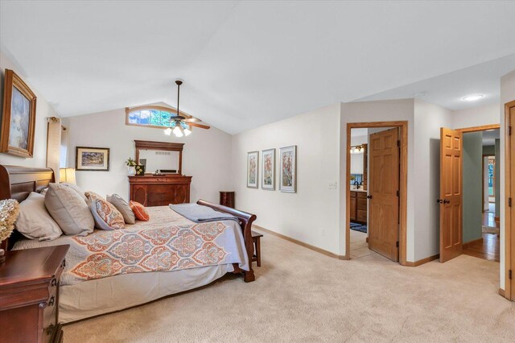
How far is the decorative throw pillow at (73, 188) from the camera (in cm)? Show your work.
Endpoints: (59, 182), (86, 201)
True size ≈ 37.2 cm
Size in the image = √((86 - 59)² + (201 - 182)²) = 33 px
Focal length ≈ 260 px
Distance = focal length × true size / size in the image = 260 × 37.2 / 33 = 293.1 cm
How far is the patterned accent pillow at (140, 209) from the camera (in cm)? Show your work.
Endpoints: (134, 201), (145, 221)
True size ≈ 27.3 cm
Size in the image = √((145 - 134)² + (221 - 201)²) = 23 px
Distance = focal length × true size / size in the image = 260 × 27.3 / 23 = 308.6 cm
